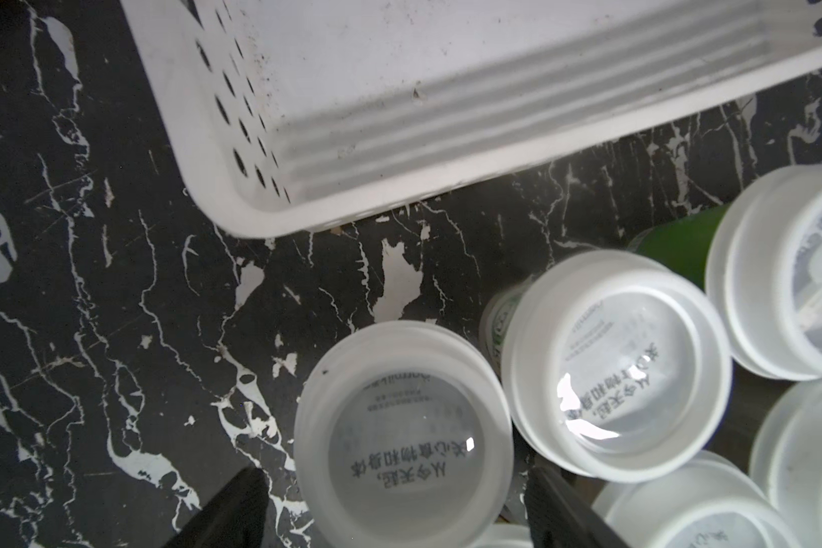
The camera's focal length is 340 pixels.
Distance from the claw tips to the white perforated basket seen at (x=337, y=109) is estimated at 15 cm.
